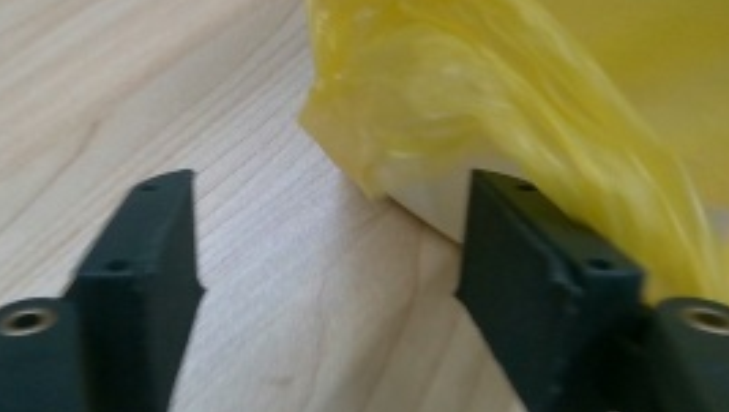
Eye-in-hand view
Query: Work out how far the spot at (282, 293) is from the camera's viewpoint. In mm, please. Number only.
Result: 158
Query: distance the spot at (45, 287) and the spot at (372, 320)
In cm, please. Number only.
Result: 8.9
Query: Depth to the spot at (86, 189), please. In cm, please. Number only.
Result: 17.3
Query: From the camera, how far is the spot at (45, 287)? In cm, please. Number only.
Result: 15.2
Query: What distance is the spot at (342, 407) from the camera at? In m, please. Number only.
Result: 0.141
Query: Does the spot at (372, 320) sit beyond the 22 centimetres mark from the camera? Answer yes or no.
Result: No.
